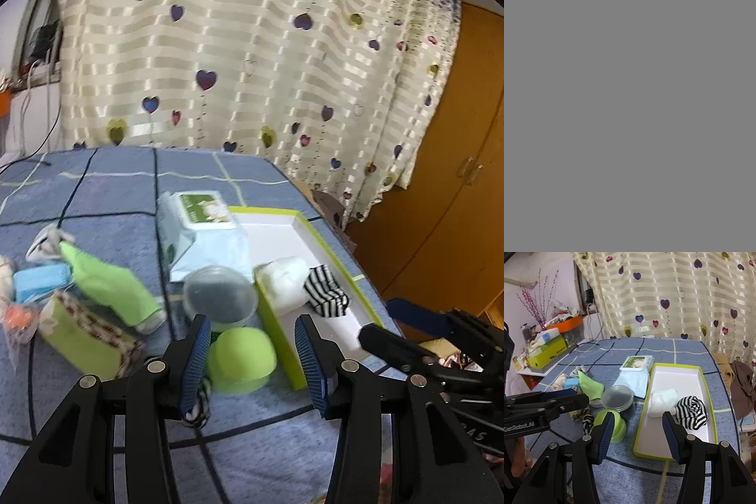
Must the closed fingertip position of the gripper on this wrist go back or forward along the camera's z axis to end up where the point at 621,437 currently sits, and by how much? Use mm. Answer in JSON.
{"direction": "forward", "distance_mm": 86}

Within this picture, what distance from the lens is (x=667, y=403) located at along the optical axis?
242mm

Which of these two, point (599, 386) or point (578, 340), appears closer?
point (599, 386)

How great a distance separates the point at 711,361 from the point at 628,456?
1.430 feet

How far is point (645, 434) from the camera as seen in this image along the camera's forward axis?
227 mm

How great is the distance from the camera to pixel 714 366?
35.7 cm

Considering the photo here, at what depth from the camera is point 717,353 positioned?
1.834 ft

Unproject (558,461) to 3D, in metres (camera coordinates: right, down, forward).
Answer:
(-0.046, 0.051, 0.051)

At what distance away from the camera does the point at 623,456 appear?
19.5 cm

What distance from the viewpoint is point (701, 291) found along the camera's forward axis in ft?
1.456

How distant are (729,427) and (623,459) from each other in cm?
24.5

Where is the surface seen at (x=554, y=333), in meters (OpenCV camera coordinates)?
(-0.502, -0.295, 0.636)

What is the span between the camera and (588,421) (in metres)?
0.244

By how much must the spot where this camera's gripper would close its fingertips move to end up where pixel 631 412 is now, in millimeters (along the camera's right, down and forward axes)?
(-7, 37, 142)

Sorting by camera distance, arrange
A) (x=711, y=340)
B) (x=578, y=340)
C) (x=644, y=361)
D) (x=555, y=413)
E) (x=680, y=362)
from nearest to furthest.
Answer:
(x=555, y=413) < (x=644, y=361) < (x=680, y=362) < (x=711, y=340) < (x=578, y=340)

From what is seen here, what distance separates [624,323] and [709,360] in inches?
21.01

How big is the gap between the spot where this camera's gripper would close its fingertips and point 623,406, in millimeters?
108

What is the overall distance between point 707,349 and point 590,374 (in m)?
0.539

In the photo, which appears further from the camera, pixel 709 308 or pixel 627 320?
pixel 627 320

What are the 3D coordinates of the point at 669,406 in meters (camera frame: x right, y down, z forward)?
(0.086, 0.062, 0.242)

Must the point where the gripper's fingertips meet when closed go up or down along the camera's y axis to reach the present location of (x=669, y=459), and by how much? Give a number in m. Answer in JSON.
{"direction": "down", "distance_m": 0.101}

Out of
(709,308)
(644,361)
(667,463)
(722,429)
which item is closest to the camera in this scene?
(667,463)

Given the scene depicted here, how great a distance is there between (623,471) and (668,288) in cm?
78.8

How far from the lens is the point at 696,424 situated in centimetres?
20.0

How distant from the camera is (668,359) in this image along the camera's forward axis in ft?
1.471

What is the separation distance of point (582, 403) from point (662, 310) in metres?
0.710
